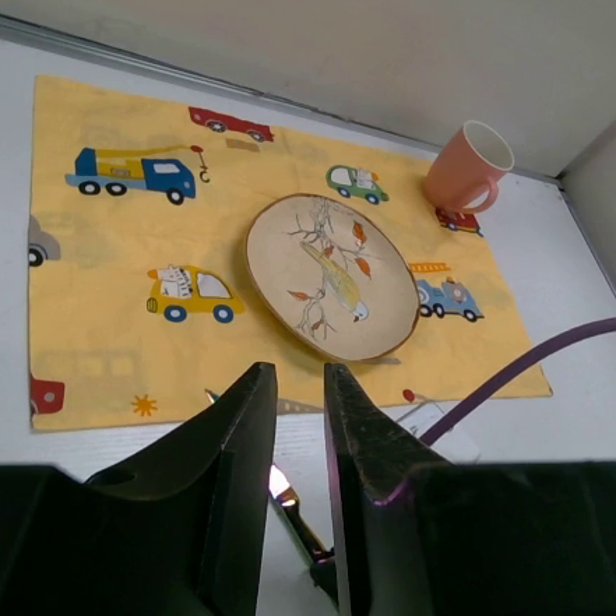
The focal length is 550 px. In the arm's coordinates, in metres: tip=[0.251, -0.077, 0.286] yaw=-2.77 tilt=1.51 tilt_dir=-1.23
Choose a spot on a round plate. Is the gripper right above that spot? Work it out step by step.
Round plate: at (328, 273)
Where the gripper would land: (117, 557)
Gap right in the picture ≈ 0.155 m
Gap up in the picture ≈ 0.288 m
Picture right, in the arm's axes = (cos(yaw), sin(yaw)) = (cos(-2.77), sin(-2.77)) = (-0.932, -0.363)
Picture up, in the arm's axes = (-sin(yaw), cos(yaw)) = (0.363, -0.932)
Move = gap right × picture right + gap up × picture up = 0.155 × (-0.932, -0.363) + 0.288 × (0.363, -0.932) = (-0.040, -0.325) m
New position = tip + move = (0.251, -0.077) + (-0.040, -0.325) = (0.211, -0.402) m
Length of the move = √((-0.040)² + (-0.325)²) = 0.327 m
Lined up (within 0.02 m)? 0.327 ≥ 0.02, so no
